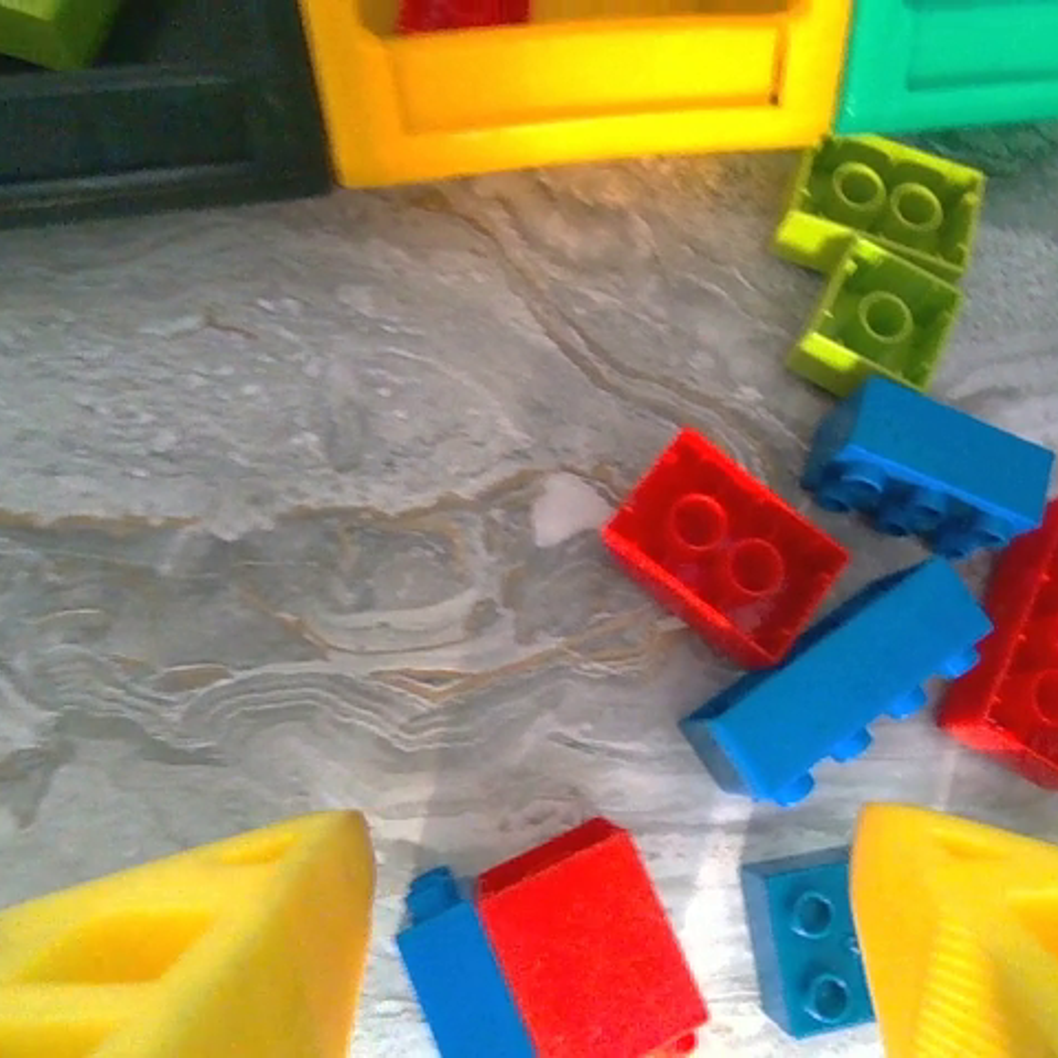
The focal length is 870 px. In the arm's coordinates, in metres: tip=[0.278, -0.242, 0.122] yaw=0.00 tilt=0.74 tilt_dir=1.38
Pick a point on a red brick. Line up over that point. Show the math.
Red brick: at (589, 937)
Going straight down, the gripper lands at: (525, 816)
Error right in the picture ~ 0.010 m
Error up in the picture ~ -0.021 m
Picture right, in the arm's axes = (cos(yaw), sin(yaw)) = (cos(0.00), sin(0.00)) = (1.000, 0.000)
Picture up, in the arm's axes = (-sin(yaw), cos(yaw)) = (0.000, 1.000)
Move = error right * picture right + error up * picture up = 0.010 * (1.000, 0.000) + (-0.021) * (0.000, 1.000) = (0.010, -0.021) m
New position = tip + move = (0.278, -0.242) + (0.010, -0.021) = (0.288, -0.263) m
Length of the move = sqrt(0.010**2 + (-0.021)**2) = 0.023 m
Already lined up (within 0.02 m)? 0.023 >= 0.02, so no
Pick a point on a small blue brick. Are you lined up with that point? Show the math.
Small blue brick: at (805, 944)
Going straight down, the gripper lands at: (525, 816)
Error right in the picture ~ 0.057 m
Error up in the picture ~ -0.026 m
Picture right, in the arm's axes = (cos(yaw), sin(yaw)) = (cos(0.00), sin(0.00)) = (1.000, 0.000)
Picture up, in the arm's axes = (-sin(yaw), cos(yaw)) = (0.000, 1.000)
Move = error right * picture right + error up * picture up = 0.057 * (1.000, 0.000) + (-0.026) * (0.000, 1.000) = (0.057, -0.026) m
New position = tip + move = (0.278, -0.242) + (0.057, -0.026) = (0.335, -0.268) m
Length of the move = sqrt(0.057**2 + (-0.026)**2) = 0.063 m
Lined up (within 0.02 m)? 0.063 >= 0.02, so no
